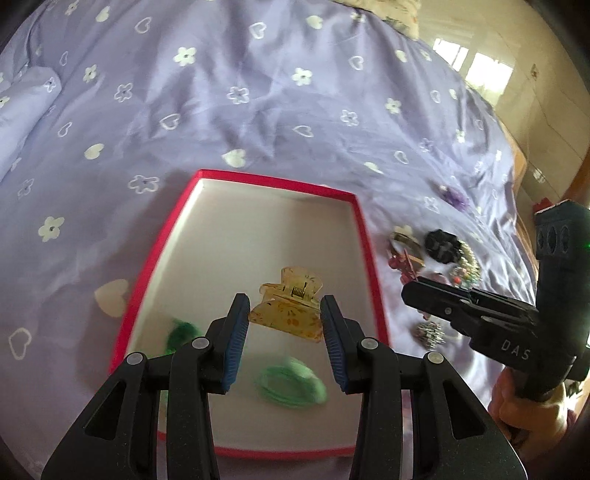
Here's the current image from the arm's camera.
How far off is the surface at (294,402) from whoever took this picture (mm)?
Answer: 140 millimetres.
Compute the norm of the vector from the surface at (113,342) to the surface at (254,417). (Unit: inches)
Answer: 5.1 inches.
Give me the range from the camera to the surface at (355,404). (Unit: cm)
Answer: 14.7 centimetres.
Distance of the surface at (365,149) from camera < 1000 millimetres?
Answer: Yep.
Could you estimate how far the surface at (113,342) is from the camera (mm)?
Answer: 135 millimetres.
